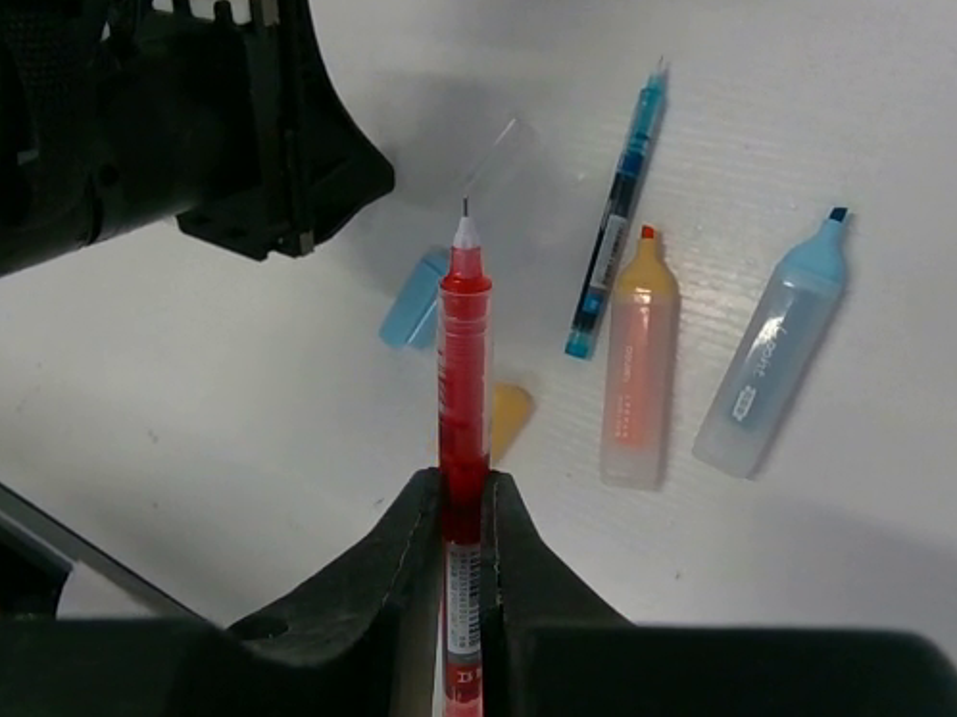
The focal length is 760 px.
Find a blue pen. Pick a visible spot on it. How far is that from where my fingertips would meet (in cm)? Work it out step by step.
Where the fingertips would meet: pixel (463, 489), depth ≈ 14.9 cm
Blue pen: pixel (612, 239), depth ≈ 30.3 cm
Forward = object depth - fingertip depth = 30.3 - 14.9 = 15.4 cm
Right of the fingertips ≈ 5.4 cm
Down from the fingertips ≈ -8.1 cm
Straight-line distance = √(forward² + right² + down²) = √(15.4² + 5.4² + (-8.1)²) = 18.2 cm
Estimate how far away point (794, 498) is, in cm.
27.8
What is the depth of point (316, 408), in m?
0.382
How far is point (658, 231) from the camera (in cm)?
30.0
